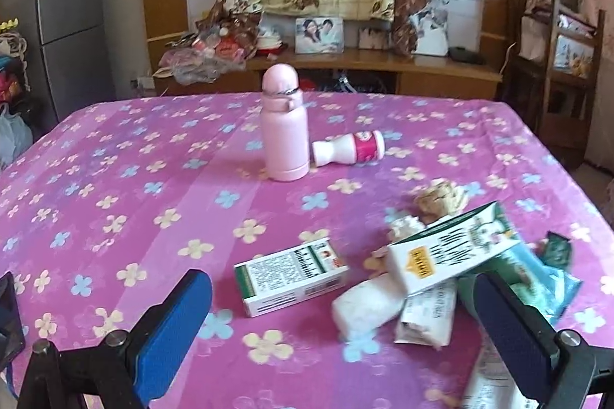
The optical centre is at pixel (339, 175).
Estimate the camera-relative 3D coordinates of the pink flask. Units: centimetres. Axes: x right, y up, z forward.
(-7.6, 7.8, 40.6)
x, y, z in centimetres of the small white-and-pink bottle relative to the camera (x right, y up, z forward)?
(1.3, 5.5, 47.3)
